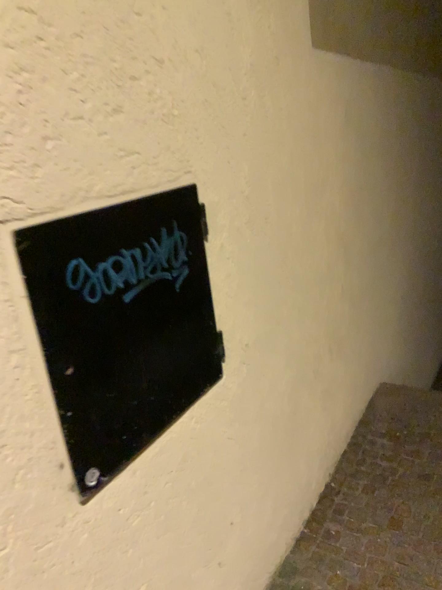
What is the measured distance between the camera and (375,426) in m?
2.38

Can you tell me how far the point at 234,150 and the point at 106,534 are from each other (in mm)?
971

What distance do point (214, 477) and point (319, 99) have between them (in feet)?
4.71

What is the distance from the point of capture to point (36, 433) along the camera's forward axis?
827 millimetres

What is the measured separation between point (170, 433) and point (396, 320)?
2.48m

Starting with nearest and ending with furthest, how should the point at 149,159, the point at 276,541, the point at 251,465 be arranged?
1. the point at 149,159
2. the point at 251,465
3. the point at 276,541

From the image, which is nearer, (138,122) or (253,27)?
(138,122)

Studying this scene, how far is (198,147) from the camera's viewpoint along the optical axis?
3.86 feet

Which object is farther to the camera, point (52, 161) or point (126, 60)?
point (126, 60)

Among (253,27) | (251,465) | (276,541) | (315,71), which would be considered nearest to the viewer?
(253,27)

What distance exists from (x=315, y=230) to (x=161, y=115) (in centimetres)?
97

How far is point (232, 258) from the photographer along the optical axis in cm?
135

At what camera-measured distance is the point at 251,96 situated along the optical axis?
4.57 ft

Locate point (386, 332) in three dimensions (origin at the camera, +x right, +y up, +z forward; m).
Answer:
(1.01, -0.26, 2.97)

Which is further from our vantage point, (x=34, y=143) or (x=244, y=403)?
(x=244, y=403)

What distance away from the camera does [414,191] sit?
349 cm

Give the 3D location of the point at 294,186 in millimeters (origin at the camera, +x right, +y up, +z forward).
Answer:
(257, 350, 1691)

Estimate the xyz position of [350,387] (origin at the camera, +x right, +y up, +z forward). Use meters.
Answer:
(0.62, -0.47, 2.33)

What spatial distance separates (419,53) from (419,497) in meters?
3.33

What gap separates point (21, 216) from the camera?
764 mm

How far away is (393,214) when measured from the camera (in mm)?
3023

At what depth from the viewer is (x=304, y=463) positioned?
1.86 metres

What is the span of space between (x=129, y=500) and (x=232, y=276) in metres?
0.62
